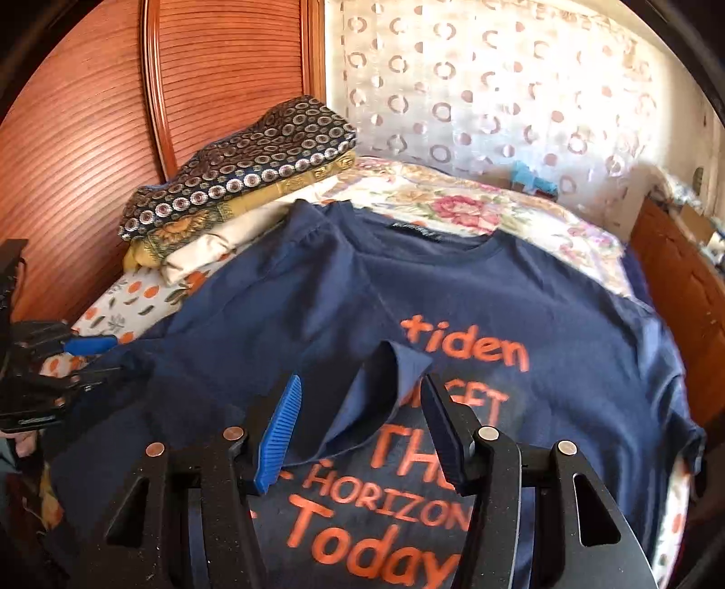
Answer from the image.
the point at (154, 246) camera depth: 0.212 meters
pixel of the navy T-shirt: (520, 308)
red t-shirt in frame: false
